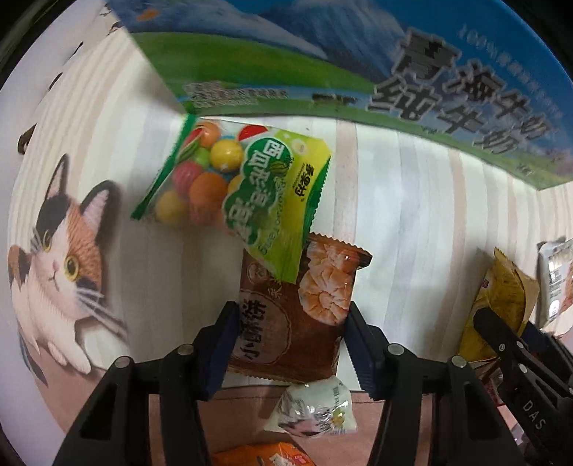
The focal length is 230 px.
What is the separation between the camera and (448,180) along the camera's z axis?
0.119 m

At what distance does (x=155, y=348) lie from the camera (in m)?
0.113

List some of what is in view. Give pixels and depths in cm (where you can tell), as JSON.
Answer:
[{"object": "brown pastry packet", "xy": [298, 309], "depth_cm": 10.2}, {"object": "striped table", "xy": [416, 235], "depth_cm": 11.7}, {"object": "green gumball bag", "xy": [235, 187]}]

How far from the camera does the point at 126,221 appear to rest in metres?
0.116

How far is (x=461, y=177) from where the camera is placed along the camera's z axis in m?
0.120

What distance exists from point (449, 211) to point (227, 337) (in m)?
0.148

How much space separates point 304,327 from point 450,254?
10.3 cm

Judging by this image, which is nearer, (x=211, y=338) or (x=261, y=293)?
(x=211, y=338)

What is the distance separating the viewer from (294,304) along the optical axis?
102 mm

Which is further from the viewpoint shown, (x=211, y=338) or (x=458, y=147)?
(x=458, y=147)

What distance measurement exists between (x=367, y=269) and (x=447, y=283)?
60 mm

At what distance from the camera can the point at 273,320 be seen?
0.338ft

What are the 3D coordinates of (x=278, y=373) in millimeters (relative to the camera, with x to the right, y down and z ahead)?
(-4, 73, 100)

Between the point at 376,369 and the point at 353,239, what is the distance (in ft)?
0.232

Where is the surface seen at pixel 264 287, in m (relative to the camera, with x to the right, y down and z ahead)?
(-0.010, 0.025, 0.102)

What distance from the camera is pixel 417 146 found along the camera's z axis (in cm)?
12.2

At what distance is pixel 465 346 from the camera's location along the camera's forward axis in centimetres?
10.8
